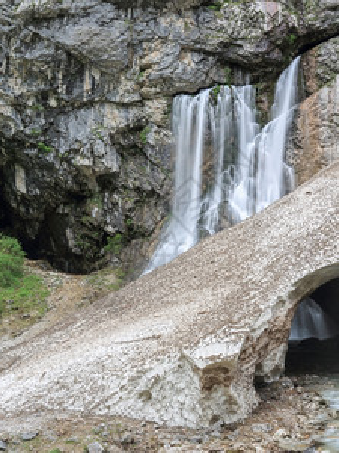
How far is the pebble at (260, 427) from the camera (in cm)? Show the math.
Edges: (251, 428), (272, 428)
Real size ≈ 28.6 cm
Size in the image = 272 - 251 = 21 px
Focal length ≈ 440 px
Distance = focal length * real size / size in the image = 440 * 28.6 / 21 = 599.2 cm
